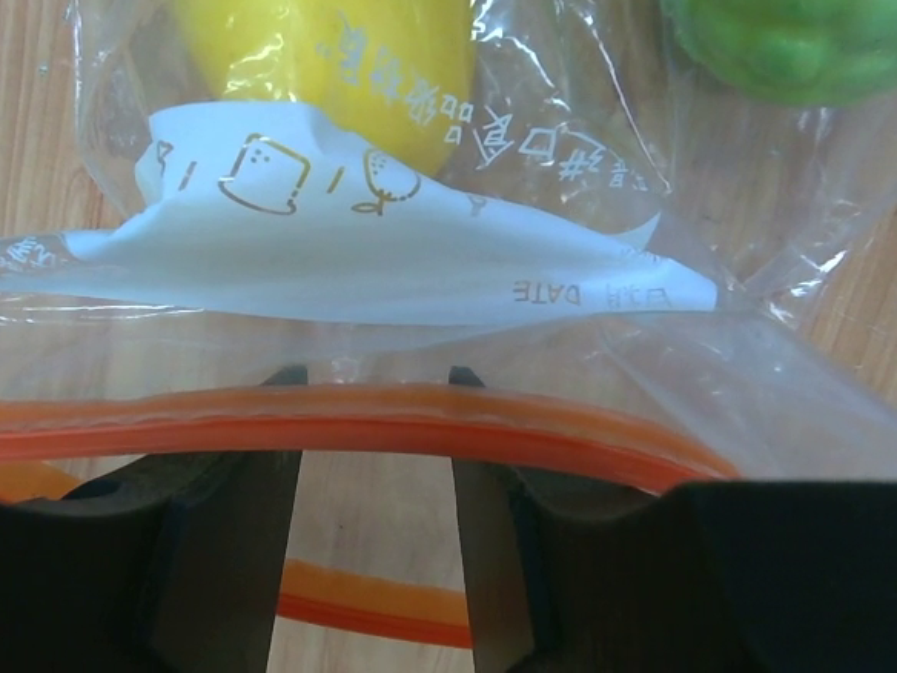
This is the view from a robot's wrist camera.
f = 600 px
To reach the white label near [277, 215], the green ball near [790, 16] would have to move horizontally in the image, toward the left.
The green ball near [790, 16], compared to the yellow fruit near [349, 26], appears on the right side in the image.
In image terms, the vertical direction the green ball near [790, 16] must move to reach the white label near [277, 215] is down.
